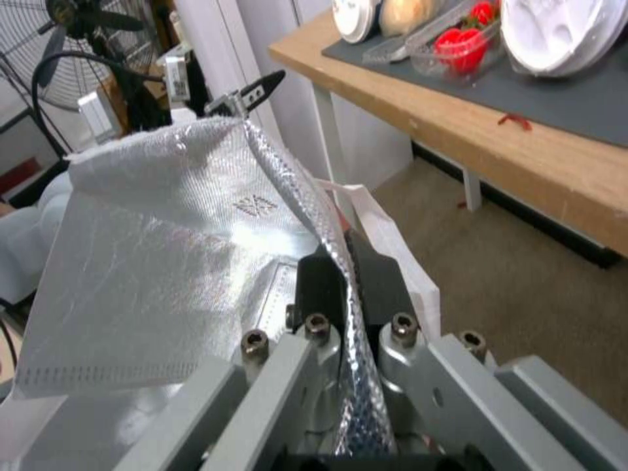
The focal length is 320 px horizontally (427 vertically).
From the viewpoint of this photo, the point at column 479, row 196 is 1.246 m away.
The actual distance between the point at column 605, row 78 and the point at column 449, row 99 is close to 0.109 m.
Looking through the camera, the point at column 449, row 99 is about 0.294 m away.
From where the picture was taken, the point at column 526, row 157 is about 0.204 m away.
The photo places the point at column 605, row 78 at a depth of 0.222 m.
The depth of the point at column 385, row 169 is 1.607 m.
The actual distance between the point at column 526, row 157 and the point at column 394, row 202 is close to 1.302 m.
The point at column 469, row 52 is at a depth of 0.289 m.
